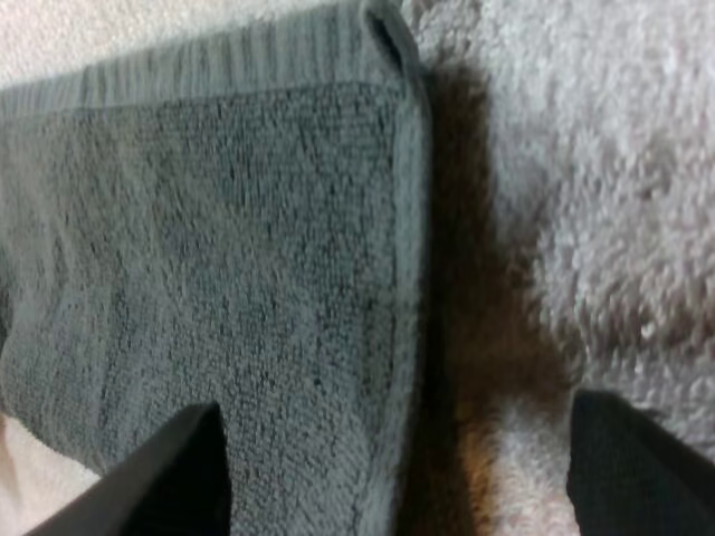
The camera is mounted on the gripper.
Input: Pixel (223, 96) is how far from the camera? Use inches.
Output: The depth is 5.8in.
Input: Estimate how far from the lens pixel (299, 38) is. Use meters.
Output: Maybe 0.126m.
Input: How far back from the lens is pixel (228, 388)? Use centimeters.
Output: I'd estimate 16.8cm.
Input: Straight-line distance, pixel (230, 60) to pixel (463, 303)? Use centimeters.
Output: Looks like 7.1cm.
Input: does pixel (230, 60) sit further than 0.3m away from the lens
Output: no
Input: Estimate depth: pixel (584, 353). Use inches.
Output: The camera is 4.6in from pixel (584, 353).
